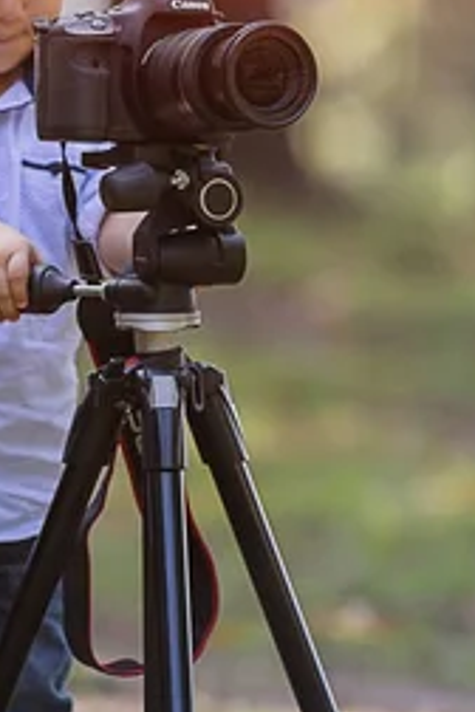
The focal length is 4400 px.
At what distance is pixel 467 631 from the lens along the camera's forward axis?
12.4 meters

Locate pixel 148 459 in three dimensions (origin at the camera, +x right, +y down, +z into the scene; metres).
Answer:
(-0.11, 0.13, 5.34)

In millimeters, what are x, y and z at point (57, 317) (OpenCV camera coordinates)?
(-255, -54, 6240)

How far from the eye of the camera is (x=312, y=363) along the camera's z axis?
17408 mm

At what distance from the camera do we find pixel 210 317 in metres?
18.2

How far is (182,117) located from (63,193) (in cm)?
93

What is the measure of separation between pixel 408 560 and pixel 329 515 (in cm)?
80

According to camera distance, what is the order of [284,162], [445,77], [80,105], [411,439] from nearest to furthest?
[80,105]
[411,439]
[284,162]
[445,77]

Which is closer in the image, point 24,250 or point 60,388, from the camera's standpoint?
point 24,250

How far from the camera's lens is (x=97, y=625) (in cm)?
1214

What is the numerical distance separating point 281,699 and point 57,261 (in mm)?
5020

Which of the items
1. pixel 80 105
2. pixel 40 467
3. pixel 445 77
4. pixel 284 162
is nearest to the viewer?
pixel 80 105

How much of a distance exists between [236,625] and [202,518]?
5.66 feet

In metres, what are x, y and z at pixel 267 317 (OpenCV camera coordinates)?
(0.12, -0.16, 18.32)

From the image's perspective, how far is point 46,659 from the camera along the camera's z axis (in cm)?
633

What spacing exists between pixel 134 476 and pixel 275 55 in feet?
2.34

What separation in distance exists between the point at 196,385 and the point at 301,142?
598 inches

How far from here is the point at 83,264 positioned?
5778 mm

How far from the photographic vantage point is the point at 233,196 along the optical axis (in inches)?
208

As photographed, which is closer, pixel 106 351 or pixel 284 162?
pixel 106 351

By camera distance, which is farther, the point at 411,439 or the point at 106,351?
the point at 411,439

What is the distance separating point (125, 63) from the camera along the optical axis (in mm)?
5263

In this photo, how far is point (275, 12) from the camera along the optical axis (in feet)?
64.1
